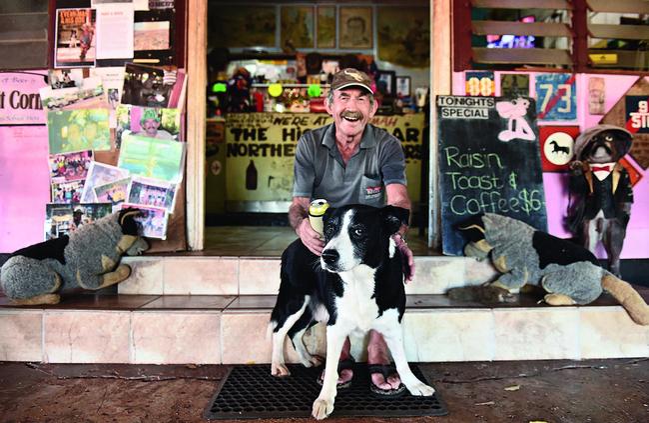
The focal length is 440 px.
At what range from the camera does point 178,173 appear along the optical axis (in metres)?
3.20

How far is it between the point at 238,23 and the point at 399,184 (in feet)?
18.6

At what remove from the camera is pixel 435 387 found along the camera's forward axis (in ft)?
6.85

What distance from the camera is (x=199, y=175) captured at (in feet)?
10.8

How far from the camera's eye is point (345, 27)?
6.78 meters

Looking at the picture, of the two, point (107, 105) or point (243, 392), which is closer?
point (243, 392)

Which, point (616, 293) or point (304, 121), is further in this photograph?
point (304, 121)

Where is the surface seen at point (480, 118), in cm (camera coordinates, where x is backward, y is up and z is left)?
(-327, 70, -117)

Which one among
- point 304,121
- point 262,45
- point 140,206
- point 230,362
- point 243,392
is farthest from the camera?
point 262,45

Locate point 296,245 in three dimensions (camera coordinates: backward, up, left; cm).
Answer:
(-217, -17, 14)

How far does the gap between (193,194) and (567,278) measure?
256cm

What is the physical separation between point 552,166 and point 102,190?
3.37m

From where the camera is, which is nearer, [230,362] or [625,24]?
[230,362]

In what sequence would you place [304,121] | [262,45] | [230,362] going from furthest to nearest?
1. [262,45]
2. [304,121]
3. [230,362]

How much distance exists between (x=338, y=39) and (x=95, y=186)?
4.79 metres

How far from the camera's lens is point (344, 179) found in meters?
2.30

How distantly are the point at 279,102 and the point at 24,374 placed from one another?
476 cm

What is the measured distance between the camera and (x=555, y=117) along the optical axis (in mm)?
3355

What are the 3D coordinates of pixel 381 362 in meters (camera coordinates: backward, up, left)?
(-2.13, -0.74, -0.28)

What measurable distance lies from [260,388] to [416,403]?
72cm

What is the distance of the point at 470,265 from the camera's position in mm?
2873

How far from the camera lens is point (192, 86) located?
10.7 ft

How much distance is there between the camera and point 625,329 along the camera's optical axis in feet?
8.05
